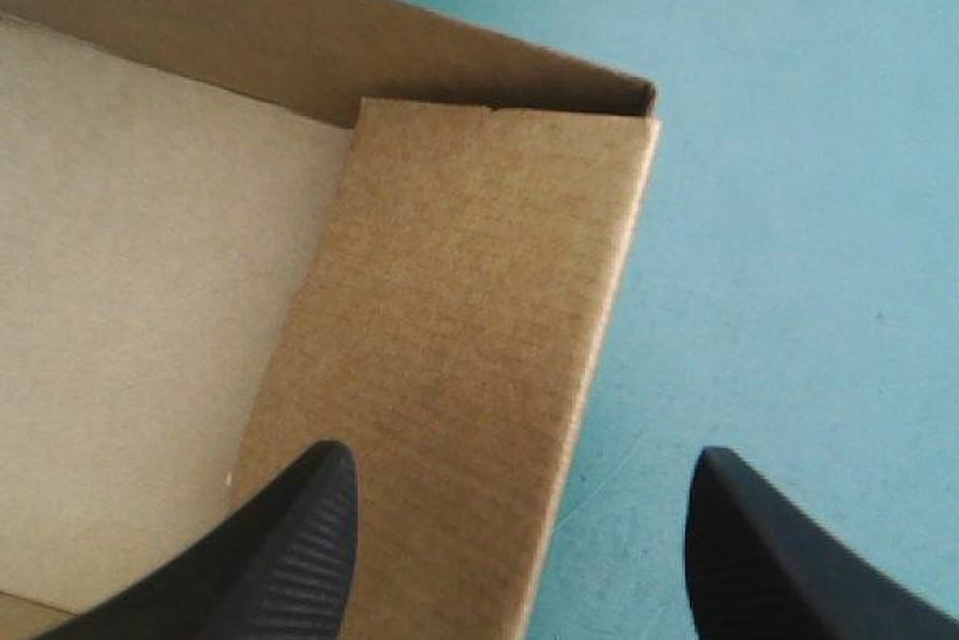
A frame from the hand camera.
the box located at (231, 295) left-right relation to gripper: Left.
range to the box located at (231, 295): 26.8 cm.
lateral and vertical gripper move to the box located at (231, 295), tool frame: Left by 9.7 cm and down by 2.3 cm.
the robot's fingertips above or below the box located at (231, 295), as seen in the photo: Below.
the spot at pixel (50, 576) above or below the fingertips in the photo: Below.
